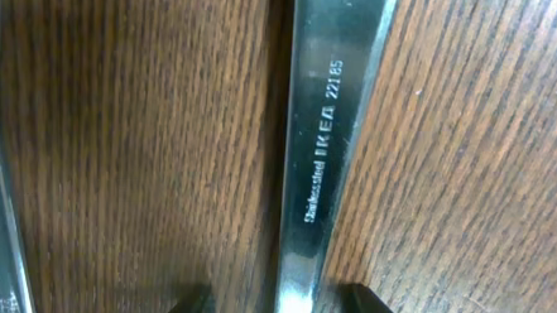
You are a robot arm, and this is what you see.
How far away from the viewer does the flat steel handle @ 325,119 sit? Roughly is fine. Spell it out.
seven centimetres
Estimate how far from the lens the spot at pixel 250,62 is. Roughly is fine. Spell it out.
seven centimetres
What distance is there between the flat steel handle @ 325,119 and the spot at pixel 0,94? Roughly is fine. Spell it out.
six centimetres
Find the distance between the spot at pixel 270,264 and the camera. Roughly is fine. Spell it out.
nine centimetres
Distance of the spot at pixel 388,265 from the lens? Roughly is fine. Spell it out.
nine centimetres
Using depth, how far is the spot at pixel 443,135 from the spot at pixel 337,51? Roughly is fine. Spell it out.
three centimetres
If I'm looking through this camera, how far away is the spot at pixel 443,135? Roughly is fine. Spell it out.
eight centimetres
Depth estimate for the spot at pixel 337,51, please. Roughly is fine. Spell it out.
seven centimetres
